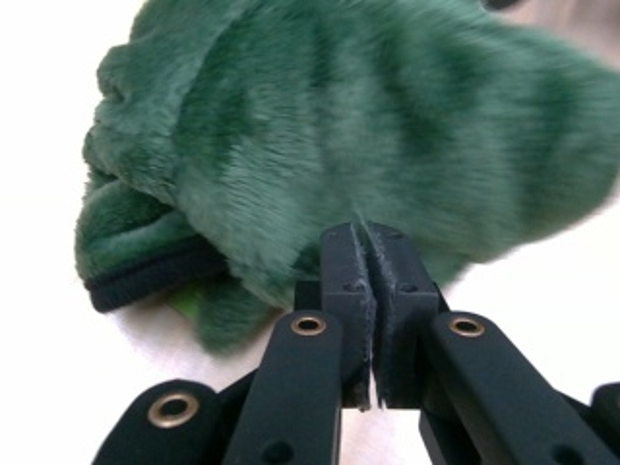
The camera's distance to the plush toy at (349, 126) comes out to 8.8 cm.
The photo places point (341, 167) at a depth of 9.1 cm.
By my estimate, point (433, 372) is 7.2 cm from the camera.
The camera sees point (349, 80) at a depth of 8.7 cm.
